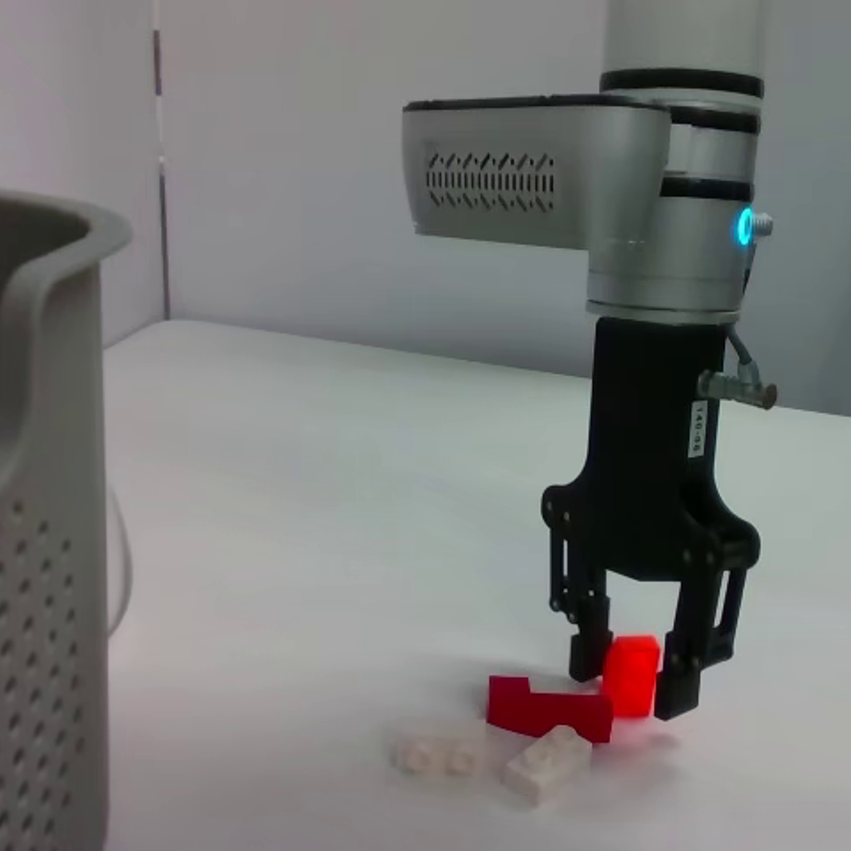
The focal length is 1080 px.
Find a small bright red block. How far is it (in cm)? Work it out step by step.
Location: (632, 674)
Opposite edges: (632, 635), (632, 718)
Size in pixels = 718 - 635 = 83 px
True size ~ 3.4 cm
Depth = focal length * true size / size in pixels = 1080 * 3.4 / 83 = 44.2 cm
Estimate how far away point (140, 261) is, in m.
0.787
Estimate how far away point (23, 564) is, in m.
0.249
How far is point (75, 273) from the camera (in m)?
0.248
